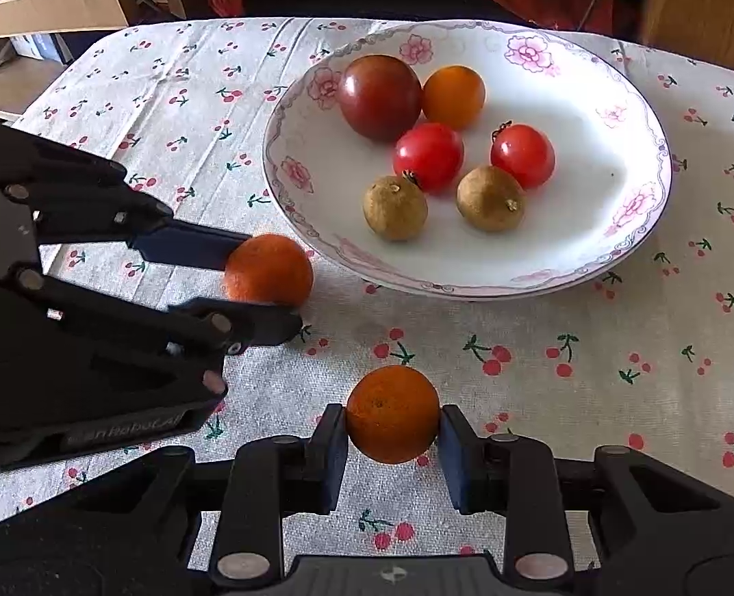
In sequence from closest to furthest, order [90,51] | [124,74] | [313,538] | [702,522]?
[702,522] < [313,538] < [124,74] < [90,51]

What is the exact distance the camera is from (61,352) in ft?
0.341

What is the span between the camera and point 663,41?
0.873ft

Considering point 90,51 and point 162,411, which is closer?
point 162,411

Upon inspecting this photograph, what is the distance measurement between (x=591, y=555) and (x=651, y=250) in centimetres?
13.5

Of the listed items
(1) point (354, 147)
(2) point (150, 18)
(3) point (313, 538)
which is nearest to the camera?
(3) point (313, 538)

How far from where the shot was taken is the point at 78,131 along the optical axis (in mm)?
291

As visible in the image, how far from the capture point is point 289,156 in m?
0.219

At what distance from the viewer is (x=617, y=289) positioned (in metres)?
0.192

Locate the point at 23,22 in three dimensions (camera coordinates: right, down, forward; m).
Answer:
(-0.397, -0.309, 0.416)

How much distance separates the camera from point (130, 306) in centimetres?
12.8

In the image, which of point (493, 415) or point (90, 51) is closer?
point (493, 415)

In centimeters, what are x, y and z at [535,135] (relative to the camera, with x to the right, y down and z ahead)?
(7.1, -7.0, 20.1)

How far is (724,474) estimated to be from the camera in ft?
0.474

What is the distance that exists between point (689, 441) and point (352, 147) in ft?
0.649

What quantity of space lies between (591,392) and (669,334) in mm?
44

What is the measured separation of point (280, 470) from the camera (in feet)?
0.285

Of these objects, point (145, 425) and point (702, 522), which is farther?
point (145, 425)

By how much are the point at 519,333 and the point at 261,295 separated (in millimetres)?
99

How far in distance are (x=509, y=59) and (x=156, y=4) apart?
1.025 ft

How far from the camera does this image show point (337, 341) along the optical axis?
0.652 ft

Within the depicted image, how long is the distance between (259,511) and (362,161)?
191 millimetres

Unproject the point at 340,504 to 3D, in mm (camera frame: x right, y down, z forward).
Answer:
(-10, 71, 165)
